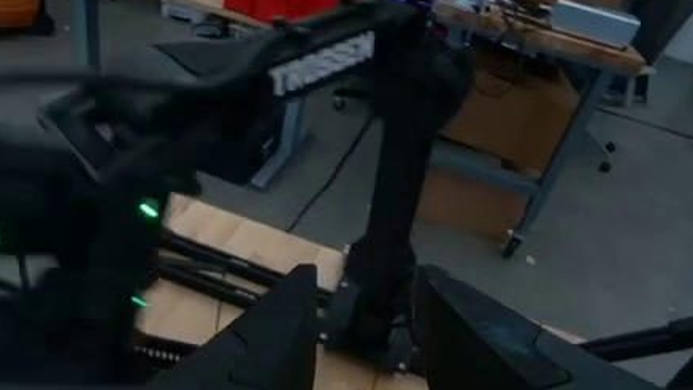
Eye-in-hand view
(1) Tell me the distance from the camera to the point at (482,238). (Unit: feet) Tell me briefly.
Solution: Roughly 8.2 feet from the viewpoint.
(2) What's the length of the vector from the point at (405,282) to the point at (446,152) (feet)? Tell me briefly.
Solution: They're about 5.7 feet apart.
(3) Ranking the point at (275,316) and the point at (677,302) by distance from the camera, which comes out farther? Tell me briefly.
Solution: Probably the point at (677,302).
